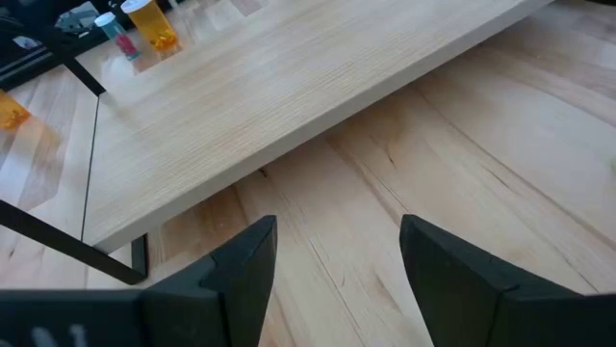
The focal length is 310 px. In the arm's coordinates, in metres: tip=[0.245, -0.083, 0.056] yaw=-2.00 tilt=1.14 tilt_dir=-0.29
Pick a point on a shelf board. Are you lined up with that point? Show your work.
Shelf board: pixel (288, 87)
Spot straight below the gripper: (373, 301)
Error right in the picture ≈ -0.034 m
Error up in the picture ≈ 0.136 m
Picture right, in the arm's axes = (cos(yaw), sin(yaw)) = (cos(-2.00), sin(-2.00)) = (-0.416, -0.909)
Picture up, in the arm's axes = (-sin(yaw), cos(yaw)) = (0.909, -0.416)
Move = error right * picture right + error up * picture up = -0.034 * (-0.416, -0.909) + 0.136 * (0.909, -0.416) = (0.138, -0.026) m
New position = tip + move = (0.245, -0.083) + (0.138, -0.026) = (0.383, -0.109) m
Length of the move = sqrt(0.138^2 + (-0.026)^2) = 0.140 m
Lined up (within 0.02 m)? 0.140 >= 0.02, so no
